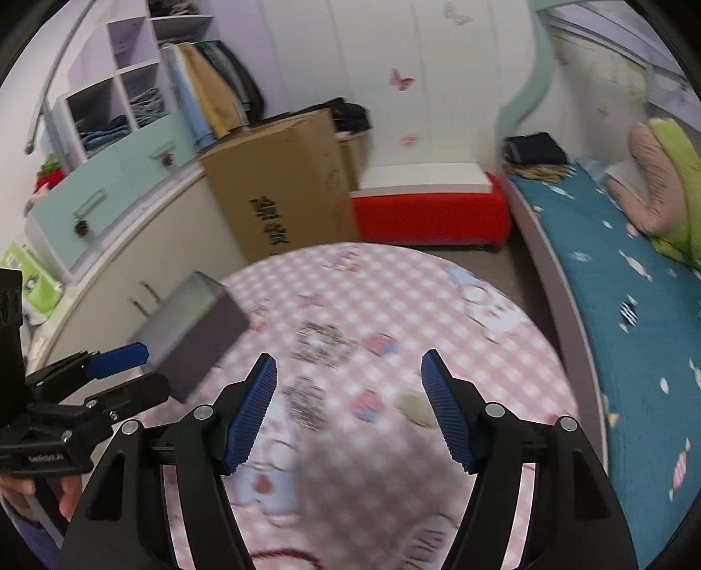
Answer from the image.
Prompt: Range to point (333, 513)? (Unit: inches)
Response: 6.5 inches

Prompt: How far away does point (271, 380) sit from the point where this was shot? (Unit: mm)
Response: 111 millimetres

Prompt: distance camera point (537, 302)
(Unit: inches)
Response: 39.4 inches

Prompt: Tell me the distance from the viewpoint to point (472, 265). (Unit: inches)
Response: 49.3 inches

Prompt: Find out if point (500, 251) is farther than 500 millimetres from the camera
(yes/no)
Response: Yes

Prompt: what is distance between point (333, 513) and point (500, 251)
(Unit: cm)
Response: 144.8 centimetres

